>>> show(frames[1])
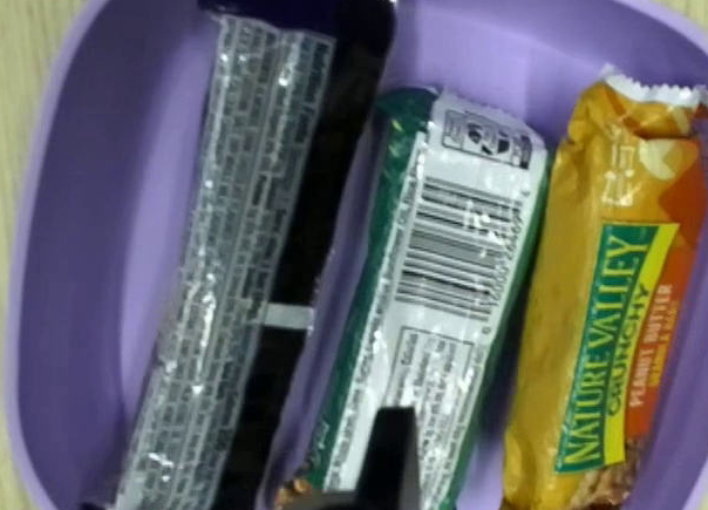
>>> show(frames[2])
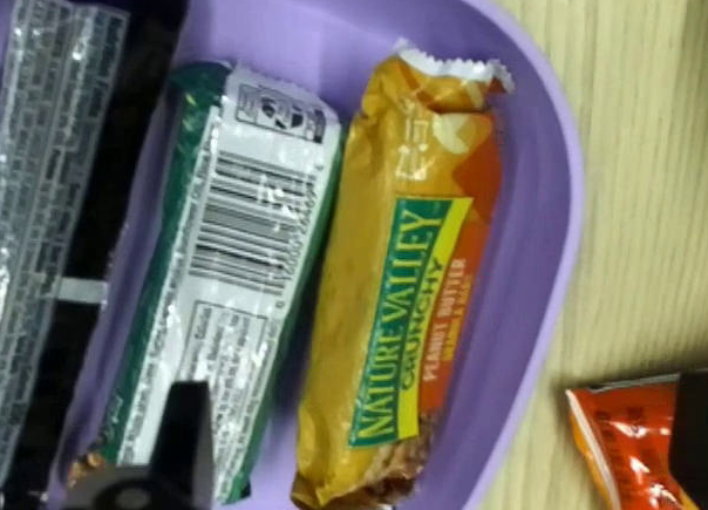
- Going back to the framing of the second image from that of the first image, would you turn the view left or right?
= right
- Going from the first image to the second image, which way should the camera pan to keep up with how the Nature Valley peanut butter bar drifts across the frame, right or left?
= left
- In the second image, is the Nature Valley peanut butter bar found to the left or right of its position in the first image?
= left
